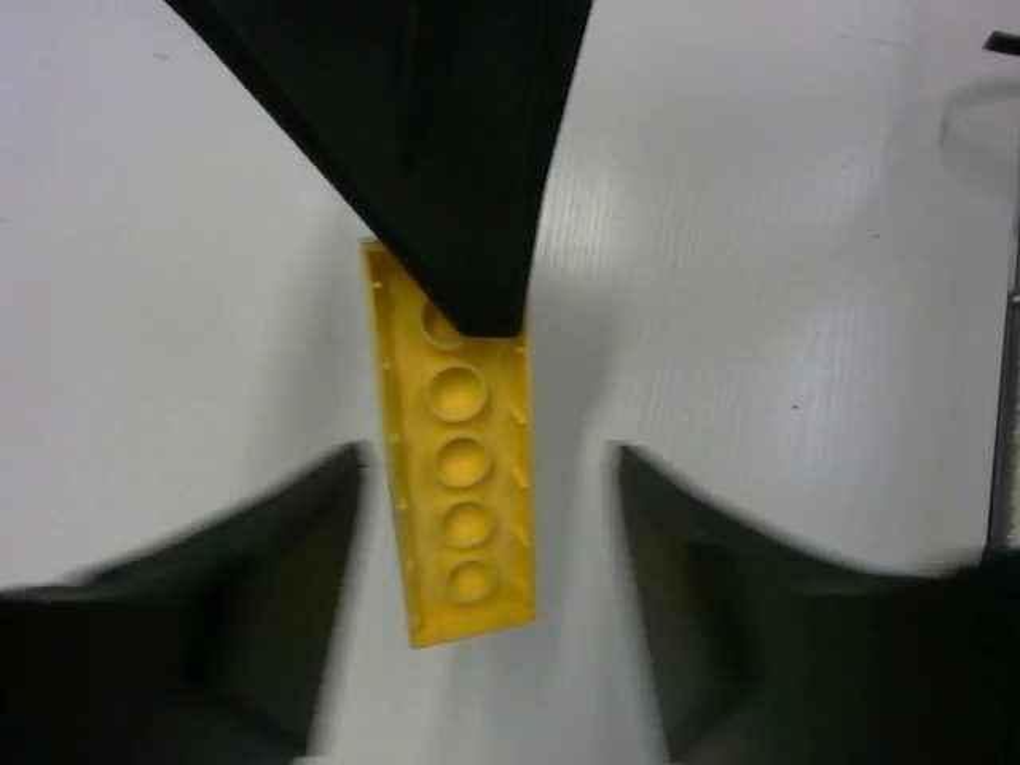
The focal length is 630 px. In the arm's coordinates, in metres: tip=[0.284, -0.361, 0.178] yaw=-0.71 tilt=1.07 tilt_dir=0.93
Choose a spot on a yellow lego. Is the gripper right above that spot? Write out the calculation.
Yellow lego: pixel (455, 391)
Going straight down, the gripper lands at: (487, 461)
Error right in the image ≈ -0.003 m
Error up in the image ≈ 0.012 m
Image right, in the arm's axes = (cos(yaw), sin(yaw)) = (cos(-0.71), sin(-0.71)) = (0.758, -0.652)
Image up, in the arm's axes = (-sin(yaw), cos(yaw)) = (0.652, 0.758)
Move = error right · image right + error up · image up = -0.003 · (0.758, -0.652) + 0.012 · (0.652, 0.758) = (0.006, 0.011) m
Goal = tip + move = (0.284, -0.361) + (0.006, 0.011) = (0.290, -0.350) m
Distance to move = √(0.006² + 0.011²) = 0.013 m
Lined up (within 0.02 m)? 0.013 < 0.02, so yes
